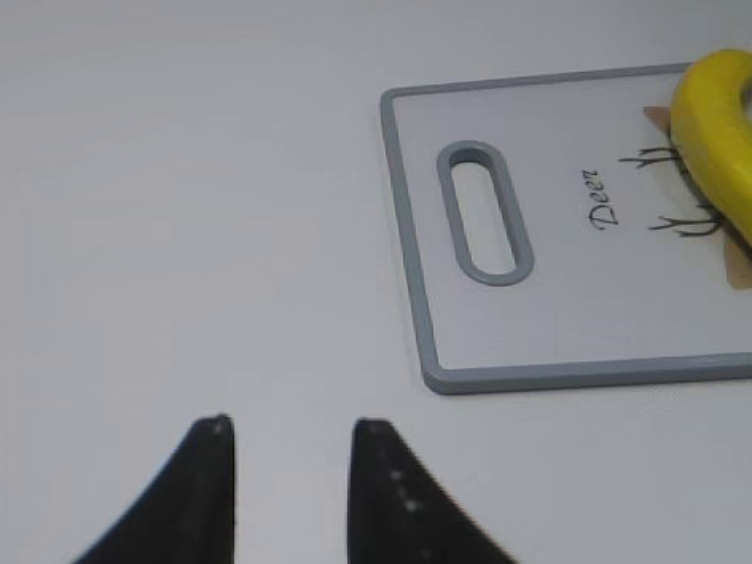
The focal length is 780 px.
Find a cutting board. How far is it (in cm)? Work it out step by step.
Pixel: (622, 285)
Edge pixels: (402, 247), (721, 220)
Size in pixels = sqrt((721 - 402)^2 + (247 - 220)^2) = 320 px
Actual size ≈ 17.0 cm
Depth = focal length * actual size / size in pixels = 780 * 17.0 / 320 = 41.4 cm
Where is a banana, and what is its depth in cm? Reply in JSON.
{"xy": [728, 160], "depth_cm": 40.5}
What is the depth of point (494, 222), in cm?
43.9
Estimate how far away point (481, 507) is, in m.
0.340
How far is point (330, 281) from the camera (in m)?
0.424
